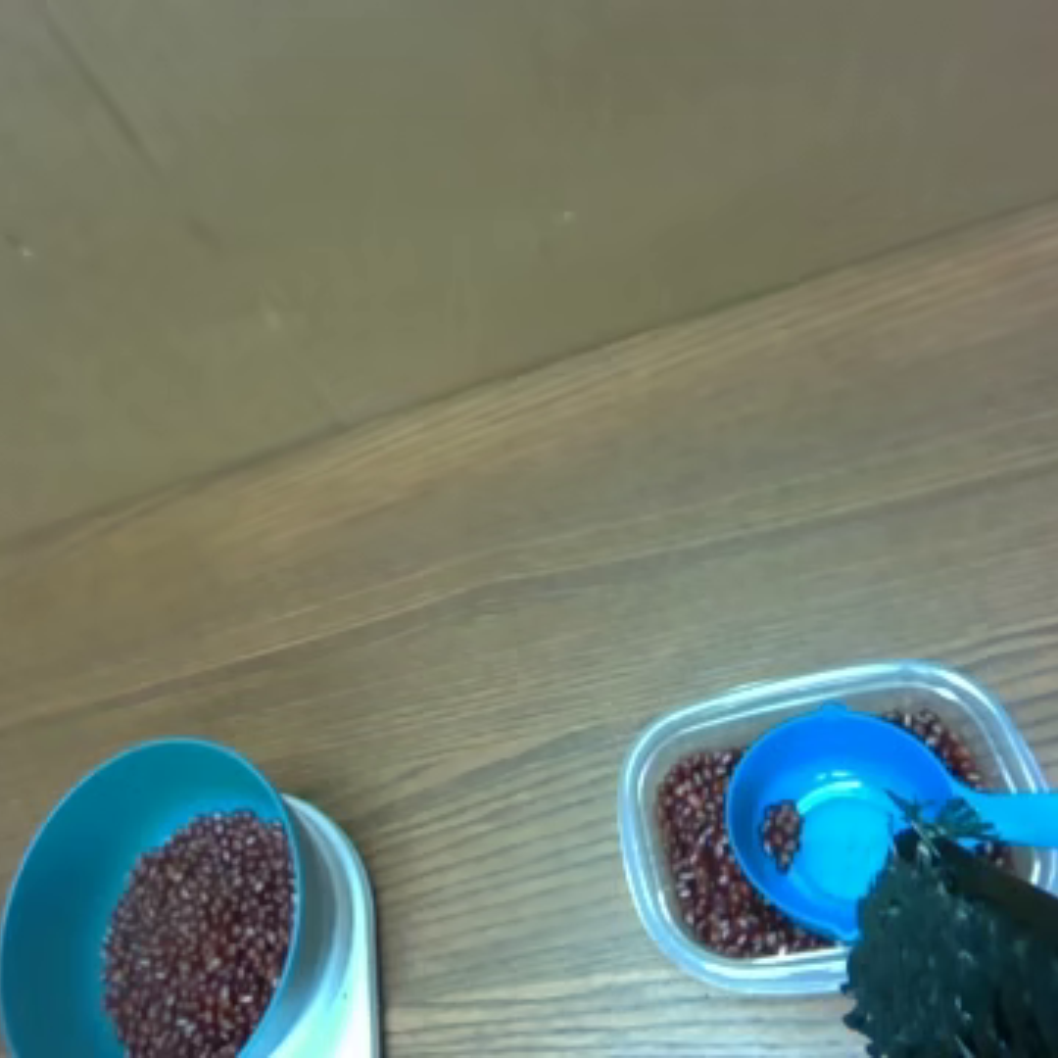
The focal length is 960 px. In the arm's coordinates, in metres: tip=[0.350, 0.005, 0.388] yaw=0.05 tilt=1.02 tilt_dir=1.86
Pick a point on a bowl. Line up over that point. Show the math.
Bowl: pixel (177, 780)
Going straight down, the gripper lands at: (748, 1046)
Gap right in the picture ~ -0.263 m
Gap up in the picture ~ 0.124 m
Picture right, in the arm's axes = (cos(yaw), sin(yaw)) = (cos(0.05), sin(0.05)) = (0.999, 0.050)
Picture up, in the arm's axes = (-sin(yaw), cos(yaw)) = (-0.050, 0.999)
Move = gap right * picture right + gap up * picture up = -0.263 * (0.999, 0.050) + 0.124 * (-0.050, 0.999) = (-0.269, 0.111) m
Goal = tip + move = (0.350, 0.005) + (-0.269, 0.111) = (0.081, 0.116) m
Distance to move = sqrt((-0.269)**2 + 0.111**2) = 0.291 m
Lined up already (within 0.02 m)? 0.291 >= 0.02, so no
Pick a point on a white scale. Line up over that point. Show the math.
White scale: pixel (327, 983)
Going straight down, the gripper lands at: (748, 1046)
Gap right in the picture ~ -0.192 m
Gap up in the picture ~ 0.029 m
Picture right, in the arm's axes = (cos(yaw), sin(yaw)) = (cos(0.05), sin(0.05)) = (0.999, 0.050)
Picture up, in the arm's axes = (-sin(yaw), cos(yaw)) = (-0.050, 0.999)
Move = gap right * picture right + gap up * picture up = -0.192 * (0.999, 0.050) + 0.029 * (-0.050, 0.999) = (-0.193, 0.019) m
Goal = tip + move = (0.350, 0.005) + (-0.193, 0.019) = (0.157, 0.024) m
Distance to move = sqrt((-0.193)**2 + 0.019**2) = 0.194 m
Lined up already (within 0.02 m)? 0.194 >= 0.02, so no
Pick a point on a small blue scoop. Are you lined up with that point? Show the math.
Small blue scoop: pixel (839, 759)
Going straight down, the gripper lands at: (748, 1046)
Gap right in the picture ~ 0.060 m
Gap up in the picture ~ 0.109 m
Picture right, in the arm's axes = (cos(yaw), sin(yaw)) = (cos(0.05), sin(0.05)) = (0.999, 0.050)
Picture up, in the arm's axes = (-sin(yaw), cos(yaw)) = (-0.050, 0.999)
Move = gap right * picture right + gap up * picture up = 0.060 * (0.999, 0.050) + 0.109 * (-0.050, 0.999) = (0.054, 0.112) m
Goal = tip + move = (0.350, 0.005) + (0.054, 0.112) = (0.404, 0.117) m
Distance to move = sqrt(0.054**2 + 0.112**2) = 0.124 m
Lined up (within 0.02 m)? 0.124 >= 0.02, so no
